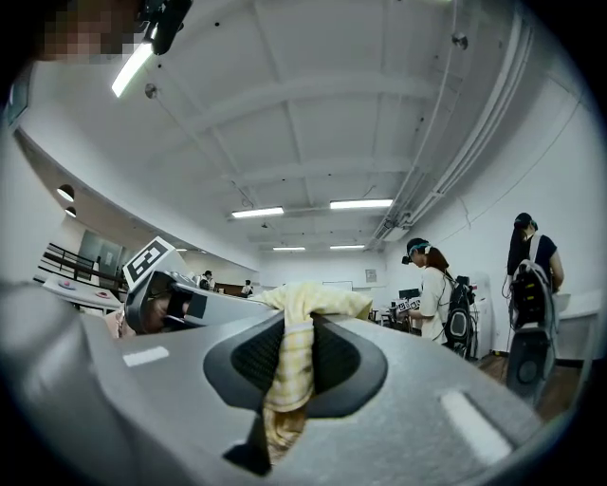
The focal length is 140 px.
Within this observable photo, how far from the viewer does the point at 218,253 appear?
4.018m

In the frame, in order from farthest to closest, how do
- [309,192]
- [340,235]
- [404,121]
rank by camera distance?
[340,235] → [309,192] → [404,121]

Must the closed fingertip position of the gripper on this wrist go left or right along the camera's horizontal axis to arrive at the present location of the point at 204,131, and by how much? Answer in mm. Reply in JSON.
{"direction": "left", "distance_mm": 1777}

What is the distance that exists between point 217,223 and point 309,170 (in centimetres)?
308.8

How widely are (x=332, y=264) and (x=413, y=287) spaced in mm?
2886

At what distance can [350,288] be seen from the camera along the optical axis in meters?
5.107

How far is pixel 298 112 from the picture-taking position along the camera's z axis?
187.3cm

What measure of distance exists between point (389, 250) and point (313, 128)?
480.9 centimetres

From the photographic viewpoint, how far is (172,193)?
2.489 meters

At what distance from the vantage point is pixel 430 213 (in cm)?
260.4

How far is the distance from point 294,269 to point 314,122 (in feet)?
15.362

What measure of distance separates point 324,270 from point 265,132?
186.20 inches

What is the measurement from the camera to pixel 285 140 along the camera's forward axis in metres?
2.346

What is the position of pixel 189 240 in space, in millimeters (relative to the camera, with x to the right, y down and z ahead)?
(-2729, 29, 3017)

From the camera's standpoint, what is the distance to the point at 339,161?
263.8 centimetres

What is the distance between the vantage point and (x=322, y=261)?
17.993 ft

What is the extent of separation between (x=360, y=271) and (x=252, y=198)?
15.021 ft

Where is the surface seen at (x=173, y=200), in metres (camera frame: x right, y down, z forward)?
(-2.849, -0.870, 2.534)

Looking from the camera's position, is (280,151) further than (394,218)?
No

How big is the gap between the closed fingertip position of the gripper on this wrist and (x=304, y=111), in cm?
274.8

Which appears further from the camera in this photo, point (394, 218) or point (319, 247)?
point (319, 247)

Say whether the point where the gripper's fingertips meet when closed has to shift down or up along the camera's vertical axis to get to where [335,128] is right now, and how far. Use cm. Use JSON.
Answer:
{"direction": "up", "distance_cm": 197.9}

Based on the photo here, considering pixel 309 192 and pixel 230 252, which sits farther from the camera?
pixel 230 252

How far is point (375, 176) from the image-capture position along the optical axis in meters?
2.770

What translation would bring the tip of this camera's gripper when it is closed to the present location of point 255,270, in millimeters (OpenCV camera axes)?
(-1797, 1191, 5501)

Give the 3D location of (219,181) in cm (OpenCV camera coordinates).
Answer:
(-190.8, -137.0, 300.7)

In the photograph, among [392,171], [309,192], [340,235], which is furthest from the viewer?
[340,235]
